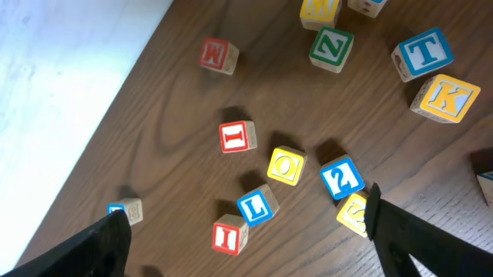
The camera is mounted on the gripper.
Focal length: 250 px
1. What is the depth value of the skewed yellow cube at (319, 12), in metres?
The camera is 0.227 metres from the skewed yellow cube at (319, 12).
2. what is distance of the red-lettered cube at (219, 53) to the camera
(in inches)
The depth is 10.3 inches.
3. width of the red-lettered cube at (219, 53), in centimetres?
Roughly 4.0 centimetres.
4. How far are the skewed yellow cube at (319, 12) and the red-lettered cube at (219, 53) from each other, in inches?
They're about 4.1 inches apart.
